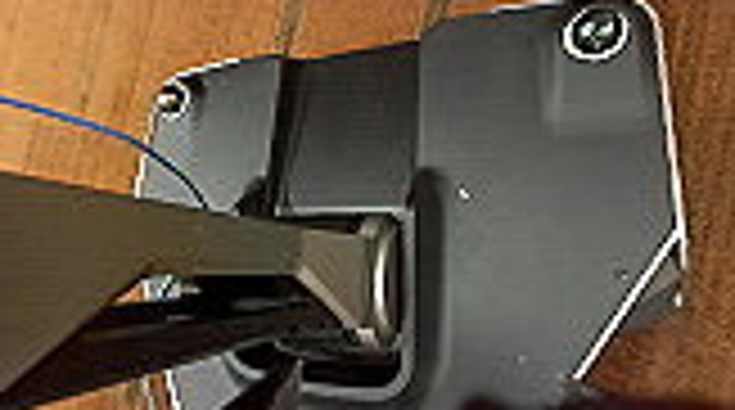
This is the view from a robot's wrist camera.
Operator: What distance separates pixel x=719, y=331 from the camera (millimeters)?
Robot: ~534 millimeters
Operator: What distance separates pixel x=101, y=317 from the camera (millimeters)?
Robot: ~189 millimeters
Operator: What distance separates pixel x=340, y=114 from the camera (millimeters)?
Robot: ~525 millimeters
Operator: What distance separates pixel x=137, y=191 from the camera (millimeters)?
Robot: ~578 millimeters
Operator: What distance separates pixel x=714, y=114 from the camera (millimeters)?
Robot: ~555 millimeters
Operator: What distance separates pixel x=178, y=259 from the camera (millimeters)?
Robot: ~173 millimeters
